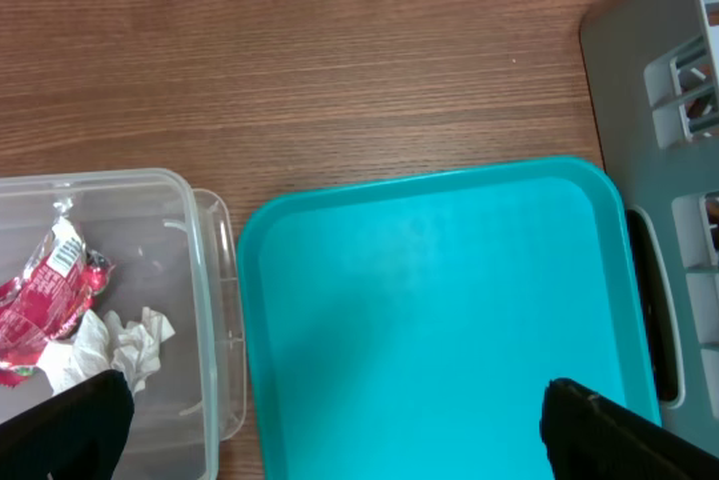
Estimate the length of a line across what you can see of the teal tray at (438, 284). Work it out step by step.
Actual size ≈ 30.3 cm
Edge pixels: (249, 358), (639, 306)
Size in pixels = √((639 − 249)² + (358 − 306)²) = 393 px
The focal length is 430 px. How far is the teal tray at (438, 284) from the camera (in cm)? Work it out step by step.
Depth = focal length × actual size ÷ size in pixels = 430 × 30.3 ÷ 393 = 33.2 cm
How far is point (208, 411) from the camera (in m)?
0.236
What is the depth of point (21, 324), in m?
0.299
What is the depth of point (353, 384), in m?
0.336
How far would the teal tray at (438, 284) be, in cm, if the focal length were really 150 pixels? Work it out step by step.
Depth = focal length × actual size ÷ size in pixels = 150 × 30.3 ÷ 393 = 11.6 cm
